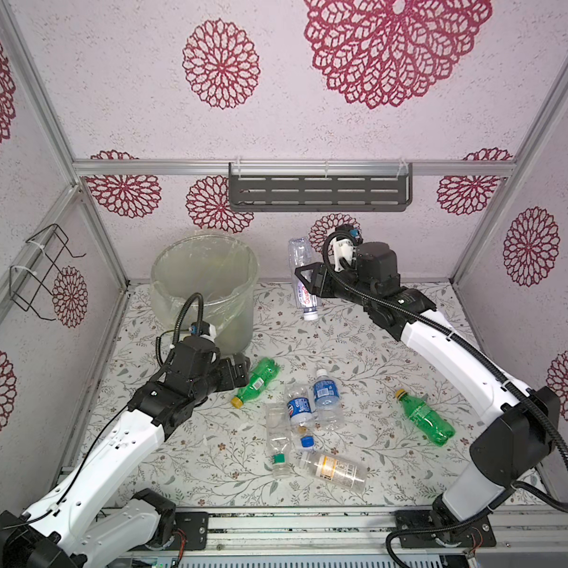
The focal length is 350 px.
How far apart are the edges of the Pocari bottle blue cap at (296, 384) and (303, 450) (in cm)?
17.2
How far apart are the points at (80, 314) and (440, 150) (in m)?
1.09
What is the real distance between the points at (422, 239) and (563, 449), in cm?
88.1
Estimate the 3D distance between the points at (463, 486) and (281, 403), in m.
0.46
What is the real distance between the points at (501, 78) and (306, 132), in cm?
45.6
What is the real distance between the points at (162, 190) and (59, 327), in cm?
46.7
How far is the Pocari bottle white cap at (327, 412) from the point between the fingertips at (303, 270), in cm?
39.7
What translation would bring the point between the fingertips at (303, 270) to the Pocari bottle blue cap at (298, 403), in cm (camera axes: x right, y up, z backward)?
-0.4, -32.1, -10.1
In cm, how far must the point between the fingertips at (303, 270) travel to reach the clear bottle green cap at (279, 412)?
36.2
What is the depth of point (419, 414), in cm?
86.9
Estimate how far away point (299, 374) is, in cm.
100.1
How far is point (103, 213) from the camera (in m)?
1.06
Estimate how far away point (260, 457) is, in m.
0.86
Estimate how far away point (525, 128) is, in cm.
88.7
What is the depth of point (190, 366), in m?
0.58
